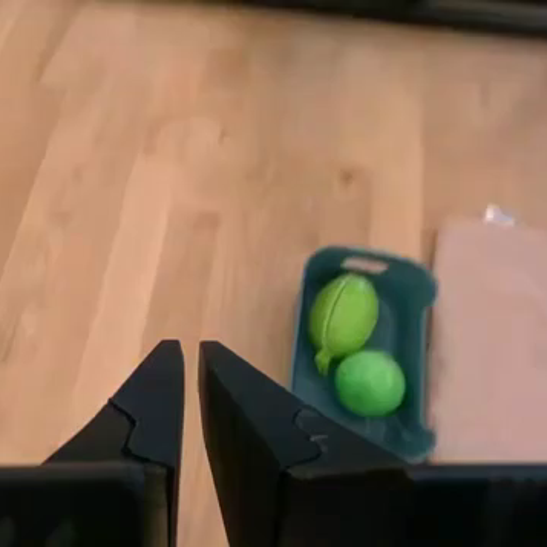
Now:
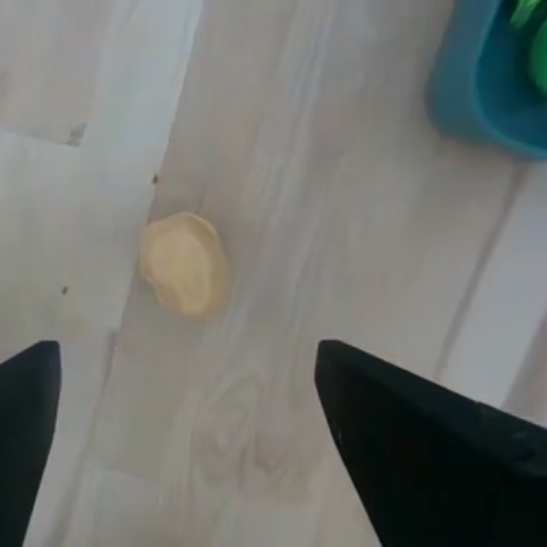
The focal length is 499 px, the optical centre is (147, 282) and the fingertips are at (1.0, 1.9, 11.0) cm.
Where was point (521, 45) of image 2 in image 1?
[330, 383]
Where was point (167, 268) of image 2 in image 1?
out of view
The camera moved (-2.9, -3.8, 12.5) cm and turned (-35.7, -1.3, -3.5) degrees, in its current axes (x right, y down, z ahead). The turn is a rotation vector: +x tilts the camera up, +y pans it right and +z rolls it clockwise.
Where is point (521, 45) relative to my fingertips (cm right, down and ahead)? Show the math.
Same point in image 1: (330, 383)
Lens distortion: small
Corrected for the turn = (330, 383) rotated by (35.7, 1.3, 3.5) degrees = (359, 70)
Shift in x = 359 - 521 = -162 px
Pixels from centre = 359 - 147 = 212 px
Depth = (focal length × move right - pixels from centre × move ahead) / shift = (499 × (-2.9) - 212 × 12.5) / (-162) = (-1447.1 - 2650) / (-162) = -4097.1 / (-162) = 25.3 cm
Right of the camera ≈ 19.3 cm
Down from the camera ≈ -12.2 cm
Offset = (right, down, depth) - fingertips = (19.3, -12.2, 25.3) - (1.0, 1.9, 11.0) = (18.3, -14.1, 14.3) cm
Would closing now pinch that exact spot? no
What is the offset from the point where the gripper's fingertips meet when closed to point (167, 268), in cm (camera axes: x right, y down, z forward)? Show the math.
Same point in image 1: out of view, so can't triangulate
Depth ≈ 25.9 cm
Right of the camera = (x - centre x) × depth / focal length = (167 - 147) × 25.9 / 499 = 1.0 cm
Down from the camera = (y - centre y) × depth / focal length = (268 - 282) × 25.9 / 499 = -0.7 cm
Offset = (right, down, depth) - fingertips = (1.0, -0.7, 25.9) - (1.0, 1.9, 11.0) = (0.0, -2.6, 14.9) cm
Would closing now pinch that exact spot? no
